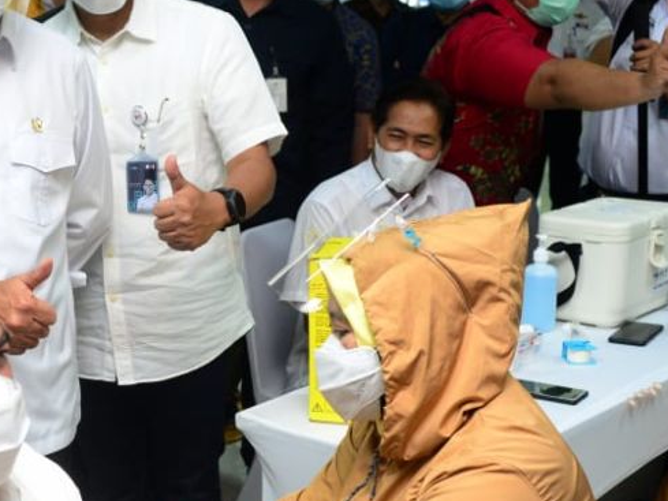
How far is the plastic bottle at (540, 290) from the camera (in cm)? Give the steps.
Opposite edges: (542, 246), (538, 334)
Real size across the line of sight ≈ 21.6 cm
Size in pixels = √((542 - 538)² + (334 - 246)²) = 88 px
Focal length ≈ 1200 px
Distance from the camera = focal length · real size / size in pixels = 1200 · 21.6 / 88 = 294.5 cm
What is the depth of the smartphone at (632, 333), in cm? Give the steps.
Opposite edges: (608, 339), (664, 326)
Real size across the line of sight ≈ 14.0 cm
Size in pixels = √((664 - 608)² + (339 - 326)²) = 57 px
Distance from the camera = focal length · real size / size in pixels = 1200 · 14.0 / 57 = 294.7 cm
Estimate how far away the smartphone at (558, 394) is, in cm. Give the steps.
Opposite edges: (519, 382), (588, 393)
Real size across the line of sight ≈ 14.7 cm
Size in pixels = √((588 - 519)² + (393 - 382)²) = 70 px
Distance from the camera = focal length · real size / size in pixels = 1200 · 14.7 / 70 = 252.0 cm
